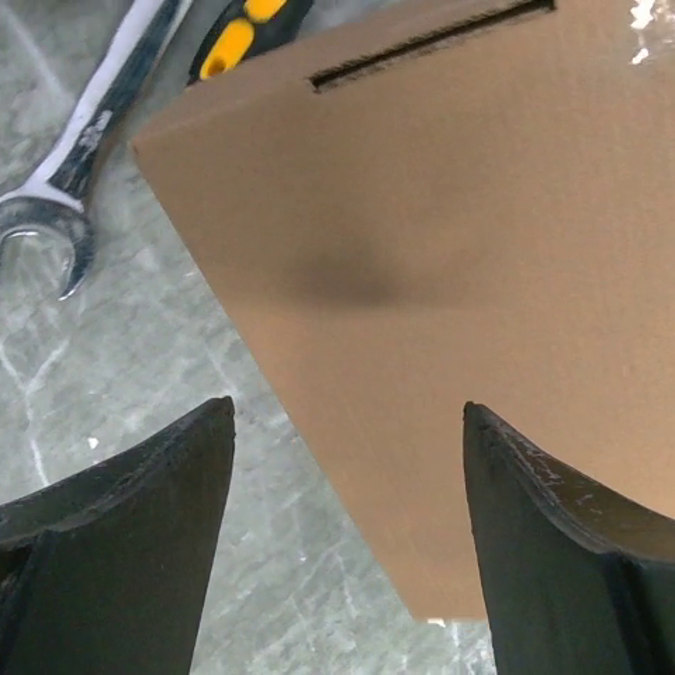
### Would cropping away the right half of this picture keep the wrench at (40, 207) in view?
yes

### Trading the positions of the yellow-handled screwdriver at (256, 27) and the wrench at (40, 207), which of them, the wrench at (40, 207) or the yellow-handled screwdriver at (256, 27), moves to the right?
the wrench

